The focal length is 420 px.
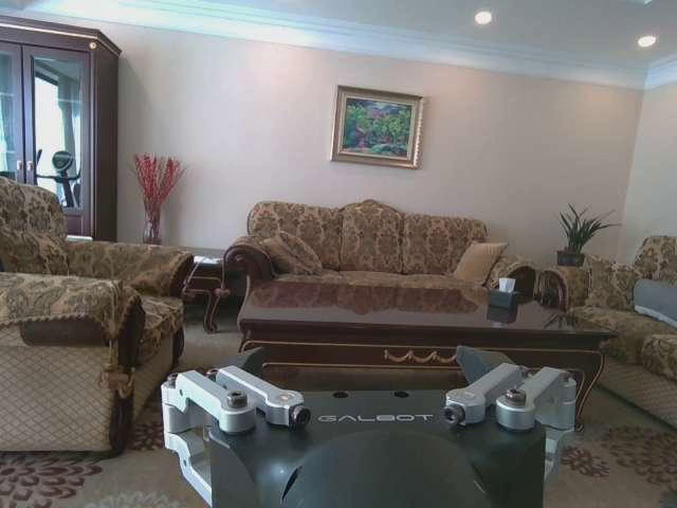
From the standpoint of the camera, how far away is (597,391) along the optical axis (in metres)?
2.494

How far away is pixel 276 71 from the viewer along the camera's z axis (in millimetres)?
3584

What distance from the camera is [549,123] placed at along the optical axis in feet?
12.985

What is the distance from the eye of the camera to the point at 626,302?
8.726ft

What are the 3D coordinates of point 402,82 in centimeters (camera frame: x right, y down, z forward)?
(56.5, -160.5, 373.3)

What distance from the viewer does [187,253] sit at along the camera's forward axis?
226.4cm

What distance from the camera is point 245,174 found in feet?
12.053

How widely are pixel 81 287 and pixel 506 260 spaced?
2.838m

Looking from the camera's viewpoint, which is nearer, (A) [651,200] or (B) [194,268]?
(B) [194,268]

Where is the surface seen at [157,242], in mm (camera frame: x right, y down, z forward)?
(-1532, -146, 3484)

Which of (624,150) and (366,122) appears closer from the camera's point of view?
(366,122)

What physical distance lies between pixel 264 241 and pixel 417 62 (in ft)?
7.140

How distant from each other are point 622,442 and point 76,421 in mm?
2328

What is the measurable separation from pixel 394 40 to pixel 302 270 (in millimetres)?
2255

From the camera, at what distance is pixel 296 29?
3554mm

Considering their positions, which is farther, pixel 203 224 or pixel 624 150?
pixel 624 150

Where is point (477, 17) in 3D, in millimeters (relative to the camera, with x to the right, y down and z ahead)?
(1097, -1933, 3281)

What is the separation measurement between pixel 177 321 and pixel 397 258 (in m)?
2.069

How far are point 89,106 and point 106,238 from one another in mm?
998

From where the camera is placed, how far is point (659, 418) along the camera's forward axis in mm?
2206

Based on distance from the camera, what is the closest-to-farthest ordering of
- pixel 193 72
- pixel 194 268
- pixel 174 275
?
pixel 174 275
pixel 194 268
pixel 193 72

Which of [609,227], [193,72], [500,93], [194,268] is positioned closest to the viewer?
[194,268]

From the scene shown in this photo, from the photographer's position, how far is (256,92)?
3588mm
